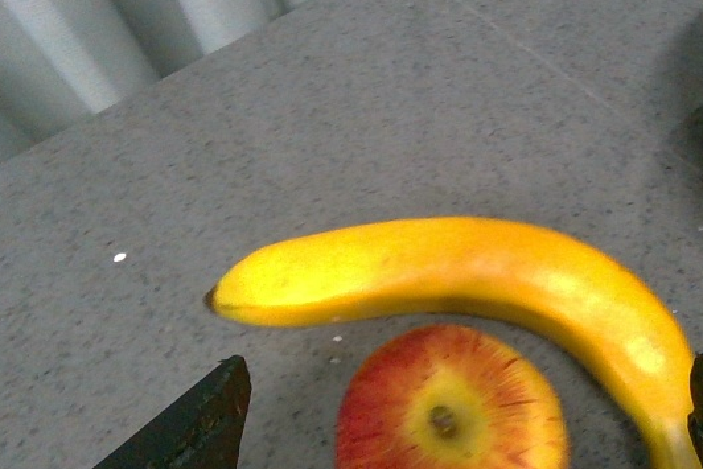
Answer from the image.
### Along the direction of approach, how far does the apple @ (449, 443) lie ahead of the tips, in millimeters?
17 mm along the approach axis.

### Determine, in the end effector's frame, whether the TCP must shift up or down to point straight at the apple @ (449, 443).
Move down.

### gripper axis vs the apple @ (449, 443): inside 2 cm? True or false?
False

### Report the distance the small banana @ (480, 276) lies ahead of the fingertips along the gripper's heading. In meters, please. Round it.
Roughly 0.08 m.

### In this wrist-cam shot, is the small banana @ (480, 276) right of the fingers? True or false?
True

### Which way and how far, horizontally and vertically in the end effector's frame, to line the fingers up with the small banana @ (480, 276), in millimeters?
It's 15 mm right and 33 mm down.

